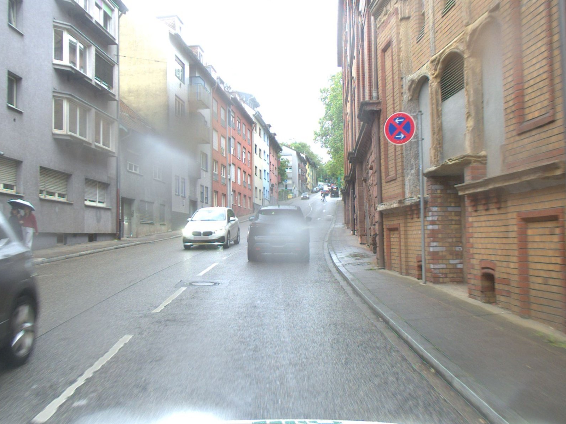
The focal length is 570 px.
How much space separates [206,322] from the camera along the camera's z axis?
7731 millimetres

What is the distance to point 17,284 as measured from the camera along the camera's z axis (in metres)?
5.17

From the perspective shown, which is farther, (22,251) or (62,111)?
(62,111)

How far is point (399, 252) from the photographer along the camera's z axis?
1280 cm

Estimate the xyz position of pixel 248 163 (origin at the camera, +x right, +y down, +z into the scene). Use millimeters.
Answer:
(-4280, -5816, 70955)

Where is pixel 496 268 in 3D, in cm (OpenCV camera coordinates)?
(304, 77, 822)

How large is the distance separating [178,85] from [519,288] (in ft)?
119

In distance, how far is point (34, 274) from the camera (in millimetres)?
5624

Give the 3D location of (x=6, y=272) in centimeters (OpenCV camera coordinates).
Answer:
(-252, 53, 514)

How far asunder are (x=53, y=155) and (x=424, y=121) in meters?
16.2

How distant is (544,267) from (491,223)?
136 centimetres

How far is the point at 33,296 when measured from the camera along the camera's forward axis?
5.66 m

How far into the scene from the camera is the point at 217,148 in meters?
53.8

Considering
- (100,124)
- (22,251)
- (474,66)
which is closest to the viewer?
(22,251)

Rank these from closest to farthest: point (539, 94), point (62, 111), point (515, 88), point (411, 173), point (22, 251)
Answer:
point (22, 251) → point (539, 94) → point (515, 88) → point (411, 173) → point (62, 111)

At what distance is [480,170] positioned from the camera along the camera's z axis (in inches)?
353

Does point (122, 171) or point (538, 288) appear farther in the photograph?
point (122, 171)

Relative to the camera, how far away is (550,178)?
6.67 meters

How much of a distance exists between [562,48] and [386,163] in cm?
705

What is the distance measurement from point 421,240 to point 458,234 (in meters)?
0.94

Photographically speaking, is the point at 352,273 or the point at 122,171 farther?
the point at 122,171

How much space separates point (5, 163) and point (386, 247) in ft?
44.3

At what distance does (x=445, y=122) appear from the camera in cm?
1052
